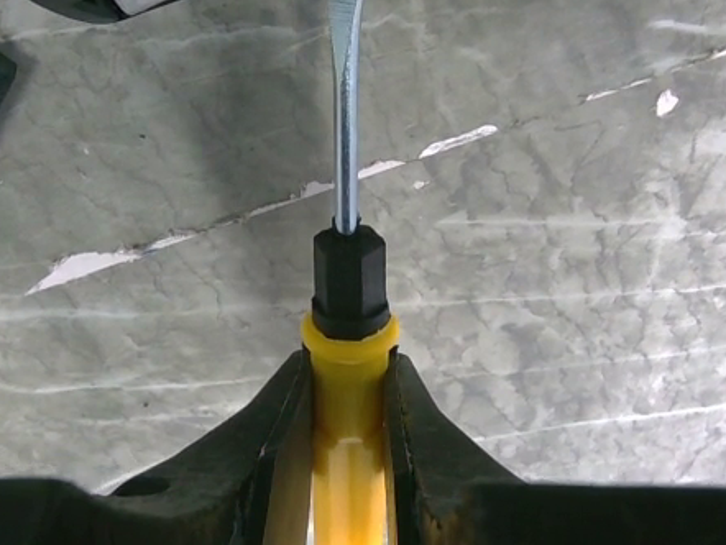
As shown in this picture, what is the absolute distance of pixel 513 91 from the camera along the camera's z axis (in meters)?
0.139

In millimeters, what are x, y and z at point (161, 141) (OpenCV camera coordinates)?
(-40, -26, 129)

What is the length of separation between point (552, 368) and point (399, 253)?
3.39 inches

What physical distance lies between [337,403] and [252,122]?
5.9 centimetres

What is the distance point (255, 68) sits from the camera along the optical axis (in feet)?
0.404

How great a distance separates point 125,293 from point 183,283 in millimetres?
13

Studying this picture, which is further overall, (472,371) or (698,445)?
(698,445)

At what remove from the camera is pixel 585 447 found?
0.881 feet

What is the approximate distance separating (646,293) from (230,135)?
0.140m

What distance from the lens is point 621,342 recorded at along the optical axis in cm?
21.9

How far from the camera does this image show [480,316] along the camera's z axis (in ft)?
0.624

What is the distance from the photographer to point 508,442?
0.817 ft

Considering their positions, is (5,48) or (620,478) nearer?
(5,48)

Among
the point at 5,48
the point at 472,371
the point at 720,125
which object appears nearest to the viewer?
the point at 5,48

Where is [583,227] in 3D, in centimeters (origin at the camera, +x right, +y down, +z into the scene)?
(6.0, -1.2, 17.5)

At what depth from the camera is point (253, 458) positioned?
8.4 cm

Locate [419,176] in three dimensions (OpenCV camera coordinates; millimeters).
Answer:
(13, -22, 150)

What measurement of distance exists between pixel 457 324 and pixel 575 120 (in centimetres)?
6.9

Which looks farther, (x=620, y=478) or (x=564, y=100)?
(x=620, y=478)

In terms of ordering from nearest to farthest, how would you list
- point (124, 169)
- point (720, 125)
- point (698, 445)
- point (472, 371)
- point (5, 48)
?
point (5, 48) → point (124, 169) → point (720, 125) → point (472, 371) → point (698, 445)

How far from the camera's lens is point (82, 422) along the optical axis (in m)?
0.182

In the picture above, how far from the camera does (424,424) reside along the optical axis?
9.7cm

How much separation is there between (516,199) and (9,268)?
119 millimetres
